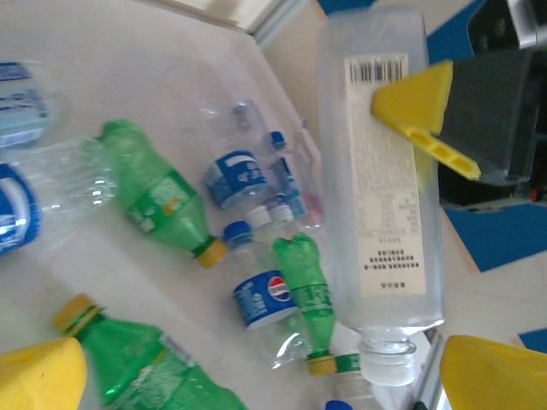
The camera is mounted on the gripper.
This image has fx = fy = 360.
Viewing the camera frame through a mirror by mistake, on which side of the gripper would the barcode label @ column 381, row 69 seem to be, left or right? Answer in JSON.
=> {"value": "left"}
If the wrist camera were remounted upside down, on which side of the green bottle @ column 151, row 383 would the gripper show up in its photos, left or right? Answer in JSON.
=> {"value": "left"}
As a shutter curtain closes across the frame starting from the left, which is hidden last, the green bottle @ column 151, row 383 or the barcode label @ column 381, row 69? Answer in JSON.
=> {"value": "the barcode label"}
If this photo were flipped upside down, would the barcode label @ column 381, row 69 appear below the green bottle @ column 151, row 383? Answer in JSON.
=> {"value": "yes"}
